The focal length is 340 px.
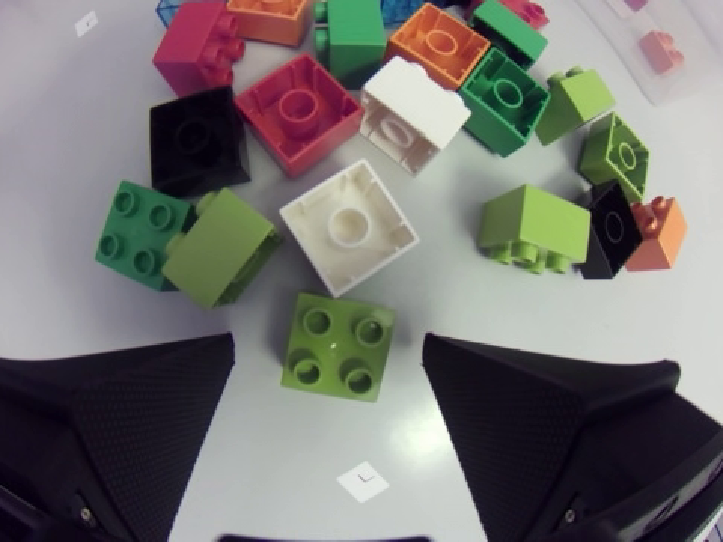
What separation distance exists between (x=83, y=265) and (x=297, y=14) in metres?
0.14

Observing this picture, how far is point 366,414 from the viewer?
4.89 inches

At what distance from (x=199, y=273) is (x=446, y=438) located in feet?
0.37

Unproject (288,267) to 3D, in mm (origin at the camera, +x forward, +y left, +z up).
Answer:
(122, 26, 1)

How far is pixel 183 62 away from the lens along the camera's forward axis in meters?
0.09

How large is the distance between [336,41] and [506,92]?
71 millimetres

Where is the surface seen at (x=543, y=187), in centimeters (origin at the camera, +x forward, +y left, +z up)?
(13.5, -8.2, 3.6)

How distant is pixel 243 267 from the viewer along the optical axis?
0.311ft

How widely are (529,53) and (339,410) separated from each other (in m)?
0.16

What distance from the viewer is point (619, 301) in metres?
0.14

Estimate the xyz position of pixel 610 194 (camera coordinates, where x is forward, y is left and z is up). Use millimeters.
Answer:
(117, -108, 31)

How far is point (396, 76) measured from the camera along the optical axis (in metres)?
0.10

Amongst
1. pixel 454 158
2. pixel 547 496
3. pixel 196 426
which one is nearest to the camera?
pixel 547 496

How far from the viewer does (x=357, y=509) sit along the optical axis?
12.3 centimetres

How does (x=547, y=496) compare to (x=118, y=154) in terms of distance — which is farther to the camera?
(x=118, y=154)

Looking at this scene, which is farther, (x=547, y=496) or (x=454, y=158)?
(x=454, y=158)

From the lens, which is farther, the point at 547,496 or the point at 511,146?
the point at 511,146

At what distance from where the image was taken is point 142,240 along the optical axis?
0.10m

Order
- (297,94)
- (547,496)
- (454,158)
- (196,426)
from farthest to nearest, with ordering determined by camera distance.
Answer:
(454,158)
(297,94)
(196,426)
(547,496)

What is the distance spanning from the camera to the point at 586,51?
144 millimetres

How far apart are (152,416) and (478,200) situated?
0.13 metres

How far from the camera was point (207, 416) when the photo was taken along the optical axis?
3.46 inches

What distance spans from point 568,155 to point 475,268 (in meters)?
0.08
